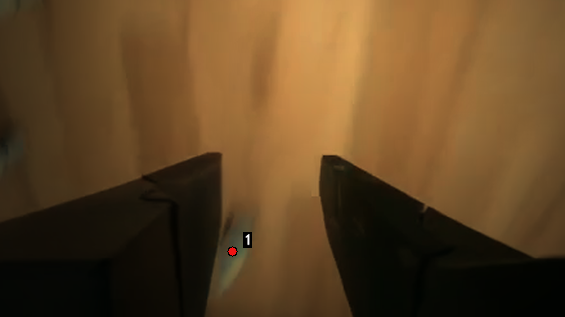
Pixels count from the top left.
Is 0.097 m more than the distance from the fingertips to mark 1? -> No
